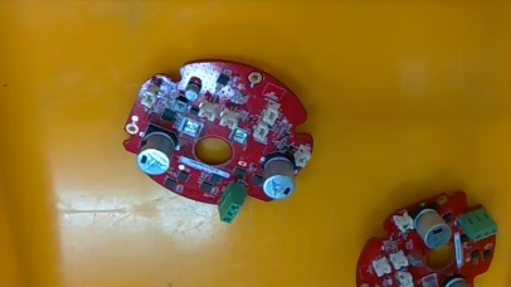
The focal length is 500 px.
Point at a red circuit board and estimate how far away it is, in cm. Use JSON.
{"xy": [461, 254], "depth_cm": 29.9}
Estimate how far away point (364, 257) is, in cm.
28.2
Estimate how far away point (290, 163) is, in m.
0.252
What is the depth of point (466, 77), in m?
0.257
